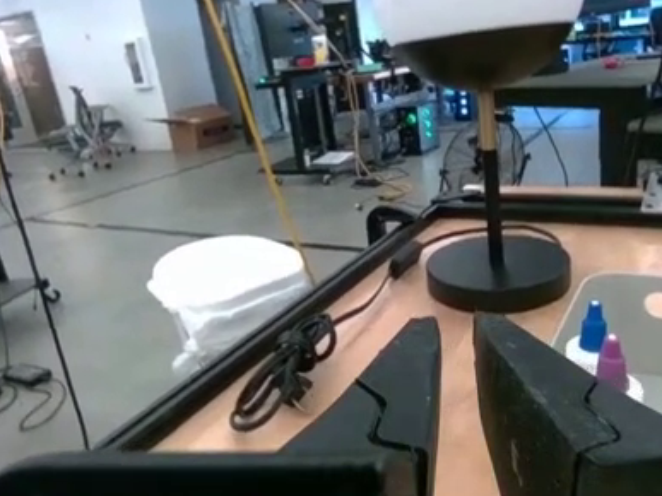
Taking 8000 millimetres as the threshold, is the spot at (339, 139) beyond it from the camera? No.
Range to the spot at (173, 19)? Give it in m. Approximately 5.539 metres.
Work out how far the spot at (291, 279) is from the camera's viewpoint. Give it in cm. Approximately 130.6 centimetres.
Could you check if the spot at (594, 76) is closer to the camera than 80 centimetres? No.
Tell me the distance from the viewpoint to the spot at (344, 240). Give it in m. Approximately 3.029 metres.
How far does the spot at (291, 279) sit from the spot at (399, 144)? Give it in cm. Approximately 362.2 centimetres.
